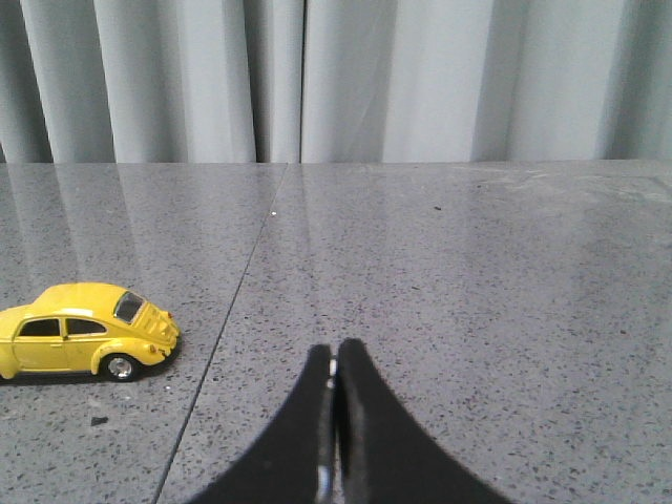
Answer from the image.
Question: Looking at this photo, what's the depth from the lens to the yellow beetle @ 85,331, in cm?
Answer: Somewhere near 26.3 centimeters.

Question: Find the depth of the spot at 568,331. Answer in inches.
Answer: It's 12.1 inches away.

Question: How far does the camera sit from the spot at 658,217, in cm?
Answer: 48.6 centimeters from the camera.

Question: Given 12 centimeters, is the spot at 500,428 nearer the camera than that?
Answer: no

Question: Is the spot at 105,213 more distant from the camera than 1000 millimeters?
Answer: no

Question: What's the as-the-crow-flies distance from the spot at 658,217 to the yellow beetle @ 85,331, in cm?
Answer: 48.8 centimeters or so.

